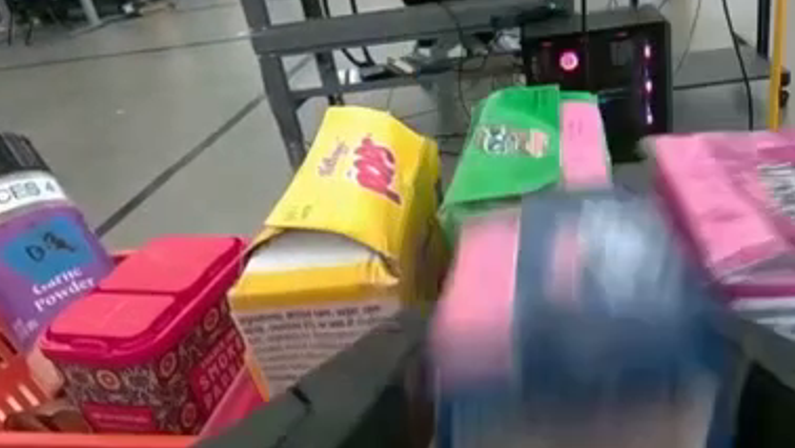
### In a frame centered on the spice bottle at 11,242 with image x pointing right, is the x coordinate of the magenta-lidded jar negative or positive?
positive

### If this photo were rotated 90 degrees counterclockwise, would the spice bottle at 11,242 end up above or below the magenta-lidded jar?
below

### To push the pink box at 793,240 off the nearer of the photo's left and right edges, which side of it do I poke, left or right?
left

